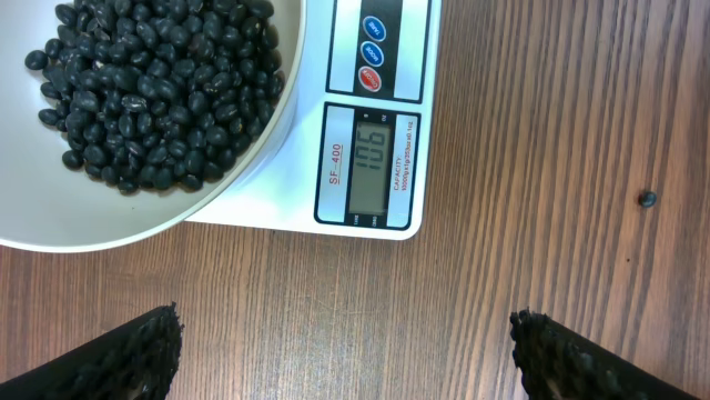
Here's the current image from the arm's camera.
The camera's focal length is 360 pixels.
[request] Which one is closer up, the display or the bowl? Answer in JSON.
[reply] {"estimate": "bowl"}
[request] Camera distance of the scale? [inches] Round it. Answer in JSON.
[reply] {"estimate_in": 8}
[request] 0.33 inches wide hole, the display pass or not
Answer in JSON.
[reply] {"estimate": false}
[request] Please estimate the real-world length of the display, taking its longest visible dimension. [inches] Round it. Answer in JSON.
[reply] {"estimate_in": 2}
